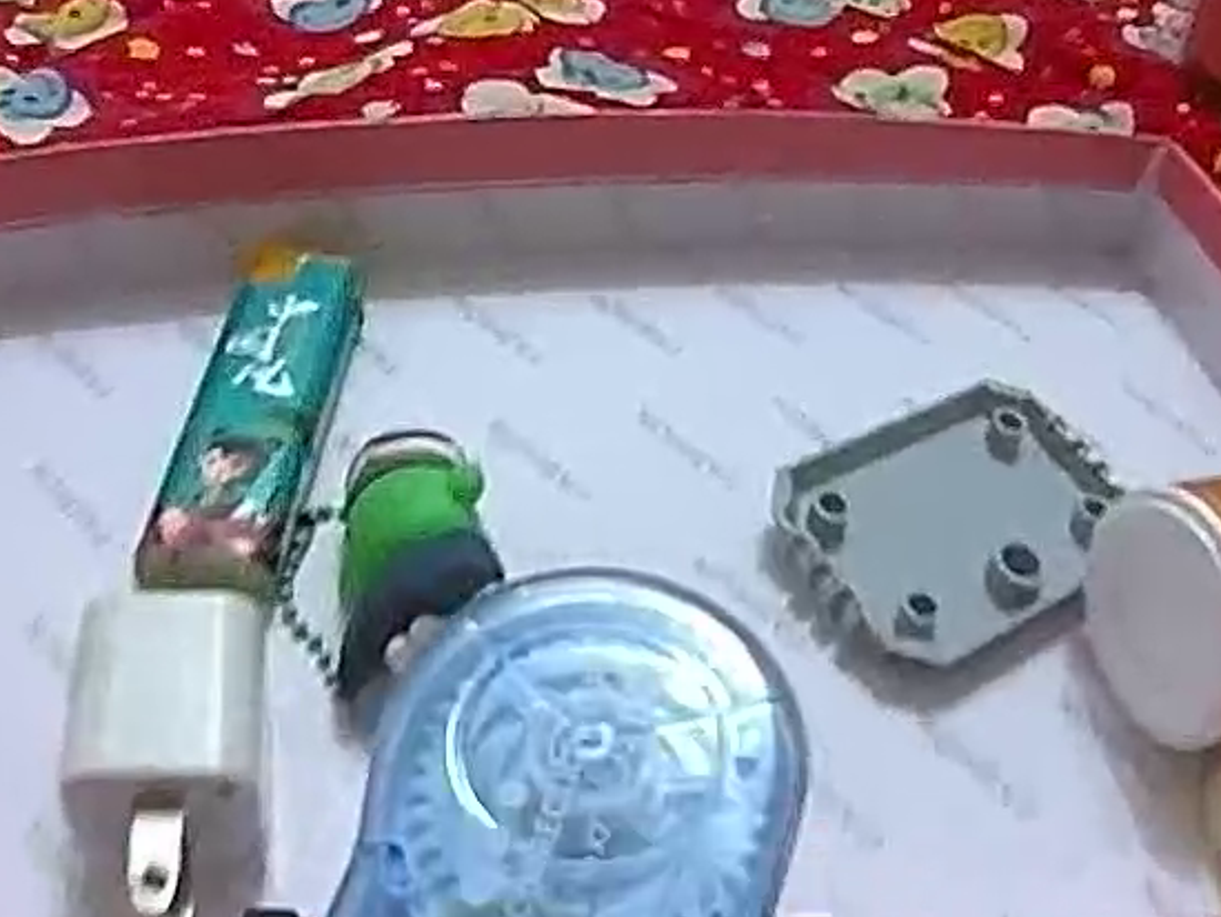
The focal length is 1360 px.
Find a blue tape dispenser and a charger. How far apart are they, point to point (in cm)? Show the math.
Blue tape dispenser: at (589, 767), depth ≈ 12.3 cm
Charger: at (158, 696), depth ≈ 16.7 cm
Difference in the image plane ≈ 5.2 cm
Depth difference = 16.7 - 12.3 = 4.4 cm
Straight-line distance = sqrt(difference in the image plane^2 + depth difference^2) = sqrt(5.2^2 + 4.4^2) = 6.8 cm
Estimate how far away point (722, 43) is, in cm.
39.0
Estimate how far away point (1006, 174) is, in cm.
27.3
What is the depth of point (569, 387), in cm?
24.7
